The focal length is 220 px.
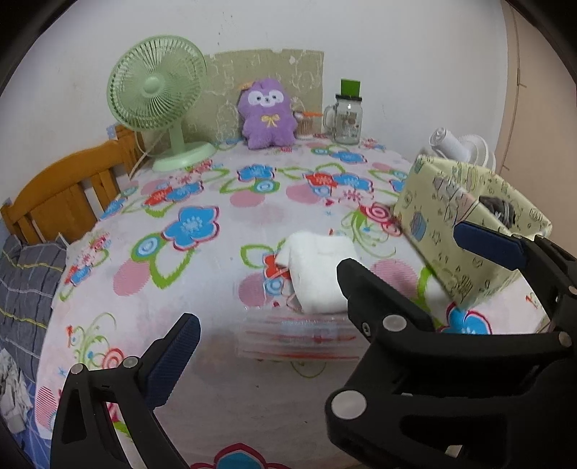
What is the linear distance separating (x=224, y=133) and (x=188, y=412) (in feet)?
2.191

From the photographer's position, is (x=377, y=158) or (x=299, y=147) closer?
(x=377, y=158)

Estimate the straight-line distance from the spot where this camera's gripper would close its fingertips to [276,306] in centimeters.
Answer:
6.1

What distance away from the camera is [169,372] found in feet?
0.244

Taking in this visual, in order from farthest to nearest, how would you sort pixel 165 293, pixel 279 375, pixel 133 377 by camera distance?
1. pixel 165 293
2. pixel 279 375
3. pixel 133 377

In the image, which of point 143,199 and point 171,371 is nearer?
point 171,371

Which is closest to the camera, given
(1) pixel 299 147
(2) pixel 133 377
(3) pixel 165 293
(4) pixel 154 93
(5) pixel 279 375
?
(2) pixel 133 377

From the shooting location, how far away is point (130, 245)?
248mm

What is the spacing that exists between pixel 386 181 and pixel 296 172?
169mm

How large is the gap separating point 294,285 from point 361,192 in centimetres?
23.0

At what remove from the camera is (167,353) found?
76mm

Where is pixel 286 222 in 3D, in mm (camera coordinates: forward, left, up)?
(275, 5, 36)

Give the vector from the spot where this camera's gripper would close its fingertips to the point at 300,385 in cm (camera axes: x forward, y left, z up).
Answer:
(0.8, -0.7, -6.1)

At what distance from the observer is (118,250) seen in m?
0.241

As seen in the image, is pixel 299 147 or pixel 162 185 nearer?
pixel 162 185

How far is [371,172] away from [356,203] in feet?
0.464

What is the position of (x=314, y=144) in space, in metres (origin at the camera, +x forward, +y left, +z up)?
(0.528, -0.061, 0.278)

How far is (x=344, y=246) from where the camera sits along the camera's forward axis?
21.3cm

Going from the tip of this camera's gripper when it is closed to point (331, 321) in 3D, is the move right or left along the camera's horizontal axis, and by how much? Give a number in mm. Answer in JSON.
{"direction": "right", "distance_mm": 31}

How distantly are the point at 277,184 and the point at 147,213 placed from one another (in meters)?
0.224

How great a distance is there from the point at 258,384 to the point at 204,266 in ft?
0.444

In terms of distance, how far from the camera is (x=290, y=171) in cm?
39.2

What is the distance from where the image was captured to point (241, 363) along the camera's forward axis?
15.0 cm

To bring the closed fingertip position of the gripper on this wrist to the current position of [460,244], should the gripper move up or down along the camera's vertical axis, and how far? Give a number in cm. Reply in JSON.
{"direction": "up", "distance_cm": 4.0}

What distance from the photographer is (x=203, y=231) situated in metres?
0.265

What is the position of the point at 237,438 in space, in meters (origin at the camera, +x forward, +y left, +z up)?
(0.107, 0.036, -0.126)

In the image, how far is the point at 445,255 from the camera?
7.28 inches
